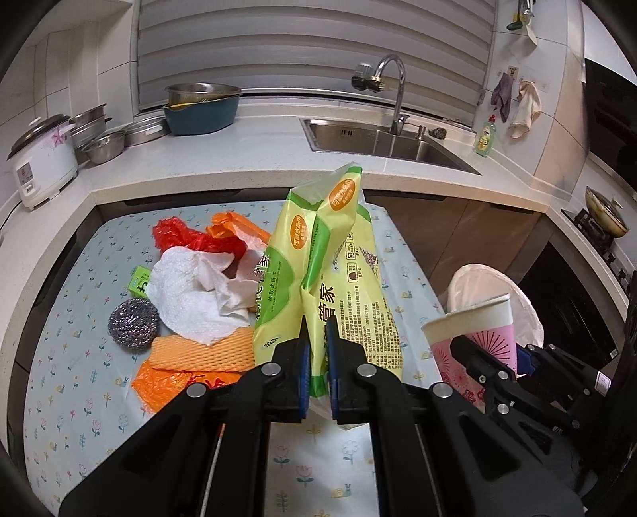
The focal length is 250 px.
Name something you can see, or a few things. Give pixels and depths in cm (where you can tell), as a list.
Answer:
- cup (473, 330): 13.1 cm
- empty yellow-green tissue wrapper (319, 247): 12.2 cm
- white paper towel (194, 294): 27.8 cm
- green box (139, 280): 28.2 cm
- flowered tablecloth (79, 378)
- steel scourer (133, 324): 21.6 cm

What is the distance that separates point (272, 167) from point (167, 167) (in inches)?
10.18

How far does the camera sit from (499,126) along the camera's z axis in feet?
2.747

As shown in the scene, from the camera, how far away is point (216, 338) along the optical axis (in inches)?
9.18

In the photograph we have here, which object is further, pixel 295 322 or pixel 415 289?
pixel 415 289

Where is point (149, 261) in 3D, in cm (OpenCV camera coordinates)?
(-29.1, 0.6, 34.6)

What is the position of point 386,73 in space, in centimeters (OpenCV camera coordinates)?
(29.5, -80.8, 82.1)

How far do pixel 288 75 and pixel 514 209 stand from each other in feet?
3.293

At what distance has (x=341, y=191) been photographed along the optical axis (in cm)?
13.8

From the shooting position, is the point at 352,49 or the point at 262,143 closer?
the point at 262,143

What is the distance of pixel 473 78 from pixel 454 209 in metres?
0.909

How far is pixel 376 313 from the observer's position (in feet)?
0.468

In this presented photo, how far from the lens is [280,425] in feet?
0.662

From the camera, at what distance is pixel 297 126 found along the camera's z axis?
2.461ft

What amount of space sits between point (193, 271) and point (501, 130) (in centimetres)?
135.4

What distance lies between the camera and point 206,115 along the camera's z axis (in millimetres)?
605

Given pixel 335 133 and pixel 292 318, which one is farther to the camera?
pixel 335 133

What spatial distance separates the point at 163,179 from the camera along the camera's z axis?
16.57 inches
